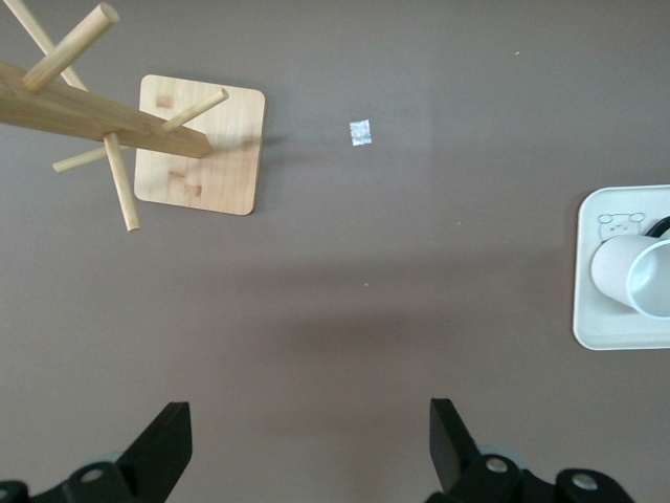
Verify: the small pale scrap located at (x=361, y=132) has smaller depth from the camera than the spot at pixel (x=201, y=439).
Yes
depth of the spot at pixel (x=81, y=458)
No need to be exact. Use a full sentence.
The scene depth at the spot at pixel (x=81, y=458) is 0.61 m.
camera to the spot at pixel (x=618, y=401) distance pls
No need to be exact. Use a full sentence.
The spot at pixel (x=618, y=401) appears at a camera distance of 0.57 m.
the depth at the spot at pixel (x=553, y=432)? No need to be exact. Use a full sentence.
In camera coordinates, the spot at pixel (x=553, y=432) has a depth of 0.58 m.
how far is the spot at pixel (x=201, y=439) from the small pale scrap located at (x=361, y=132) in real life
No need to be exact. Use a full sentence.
The segment joining the small pale scrap located at (x=361, y=132) and the spot at pixel (x=201, y=439) has a length of 0.50 m.
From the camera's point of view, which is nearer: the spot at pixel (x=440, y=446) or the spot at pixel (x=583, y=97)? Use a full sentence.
Of the spot at pixel (x=440, y=446) and the spot at pixel (x=583, y=97), the lower depth value goes to the spot at pixel (x=440, y=446).
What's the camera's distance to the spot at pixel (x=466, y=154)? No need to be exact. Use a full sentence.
The depth of the spot at pixel (x=466, y=154) is 0.52 m.
